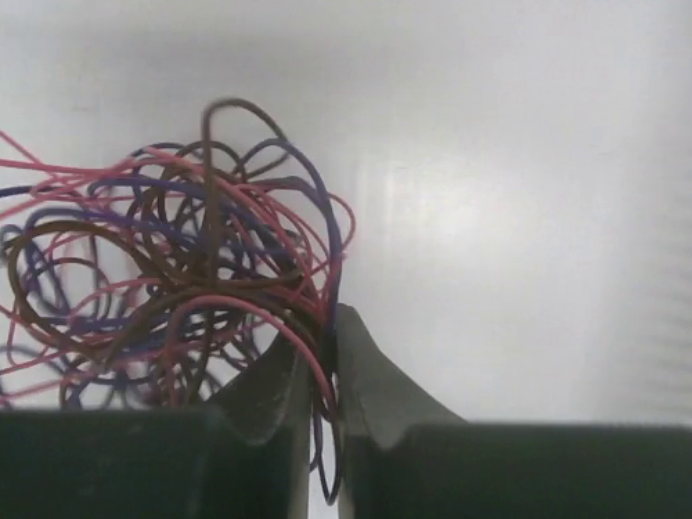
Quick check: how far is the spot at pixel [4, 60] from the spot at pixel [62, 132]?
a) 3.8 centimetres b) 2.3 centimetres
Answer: a)
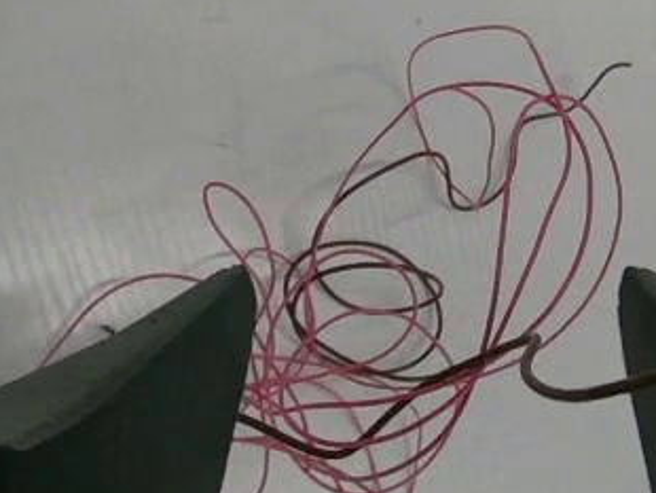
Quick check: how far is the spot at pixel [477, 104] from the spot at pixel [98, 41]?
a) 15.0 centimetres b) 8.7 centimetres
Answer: a)
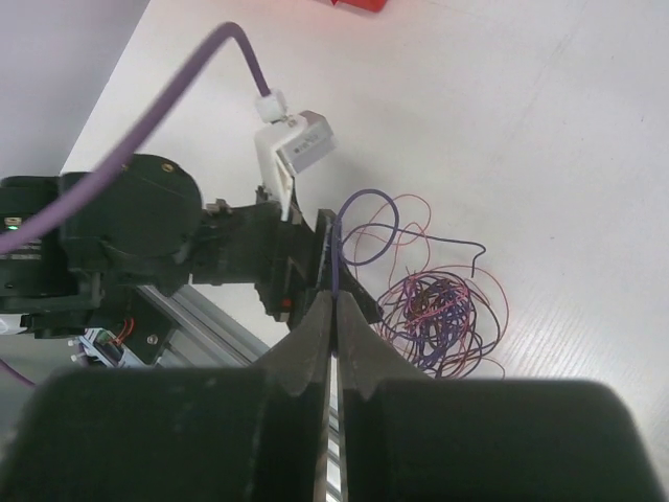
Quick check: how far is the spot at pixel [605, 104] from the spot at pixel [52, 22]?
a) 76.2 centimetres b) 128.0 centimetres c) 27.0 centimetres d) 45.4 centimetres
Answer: a)
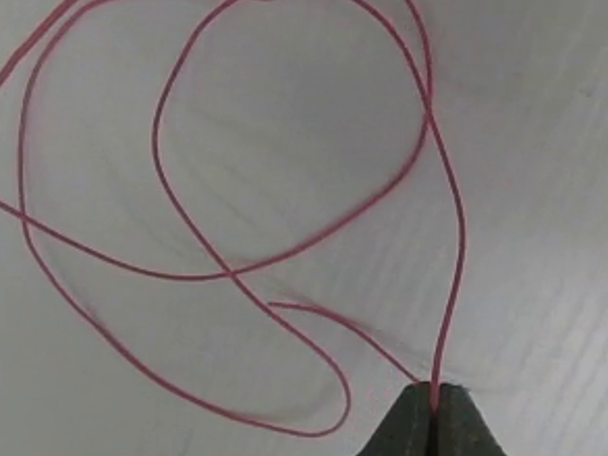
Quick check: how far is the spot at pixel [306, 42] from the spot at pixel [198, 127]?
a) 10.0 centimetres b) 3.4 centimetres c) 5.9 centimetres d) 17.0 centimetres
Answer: b)
